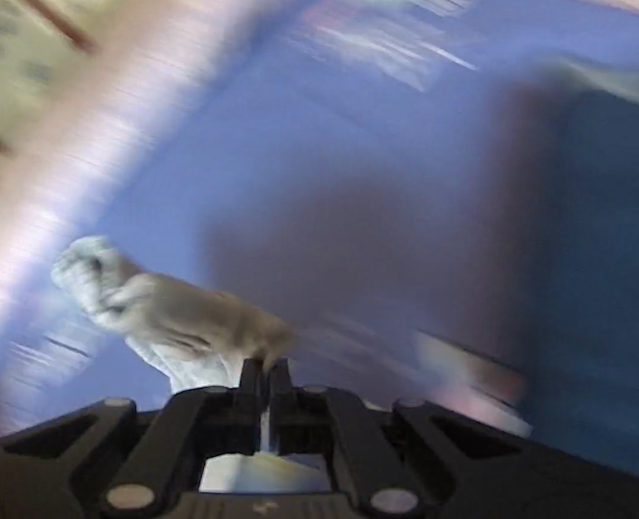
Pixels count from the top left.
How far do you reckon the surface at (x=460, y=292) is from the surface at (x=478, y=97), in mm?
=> Just about 153 millimetres.
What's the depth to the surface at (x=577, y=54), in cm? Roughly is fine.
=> That's 26 centimetres.
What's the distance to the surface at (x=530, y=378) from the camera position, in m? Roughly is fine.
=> About 0.18 metres.
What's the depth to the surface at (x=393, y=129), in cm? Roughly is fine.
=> Maybe 33 centimetres.
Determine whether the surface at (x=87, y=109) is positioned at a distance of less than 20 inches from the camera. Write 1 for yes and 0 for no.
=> 0
